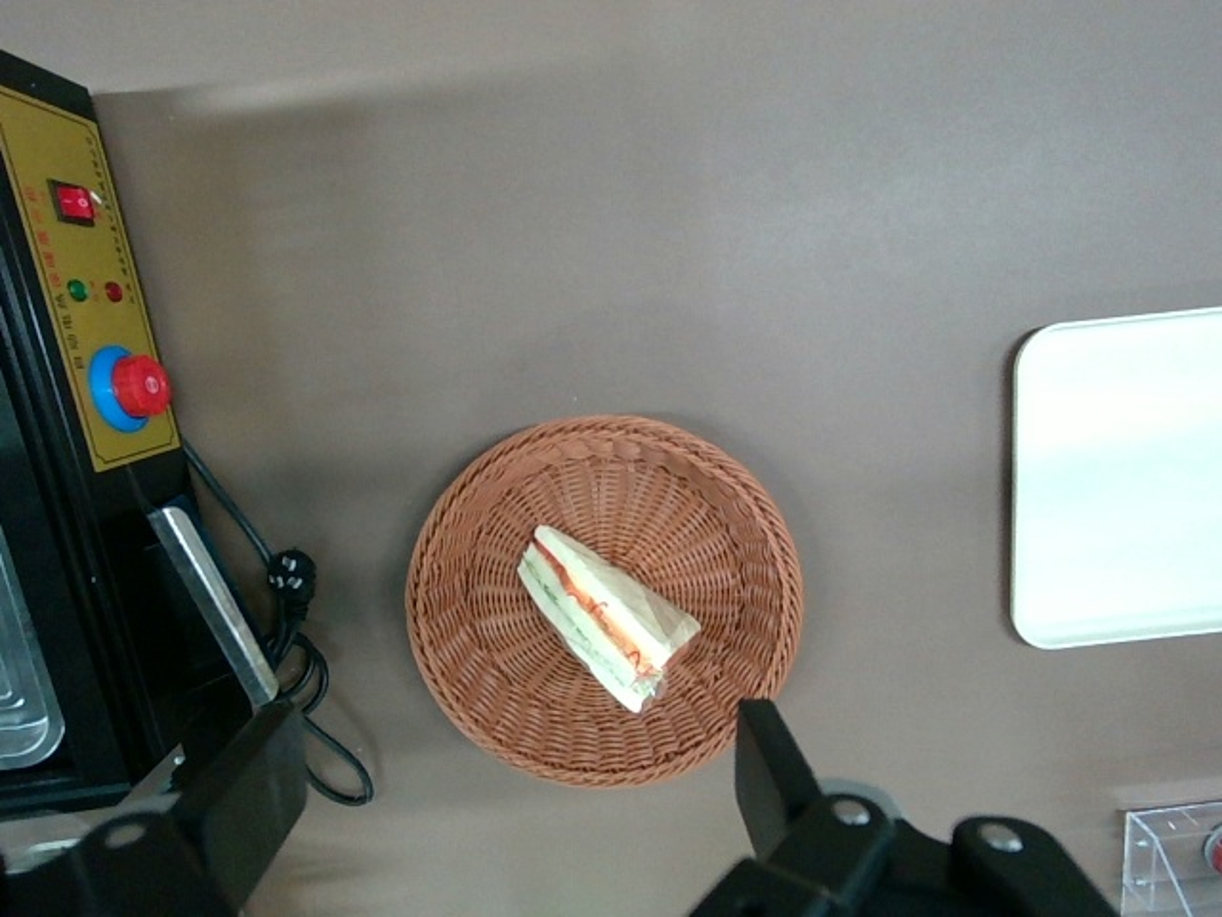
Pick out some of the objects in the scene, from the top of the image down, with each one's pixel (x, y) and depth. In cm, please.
- brown wicker basket: [674, 511]; 57.3 cm
- white tray: [1117, 511]; 58.8 cm
- wrapped sandwich: [627, 635]; 49.3 cm
- black toaster oven: [107, 660]; 46.8 cm

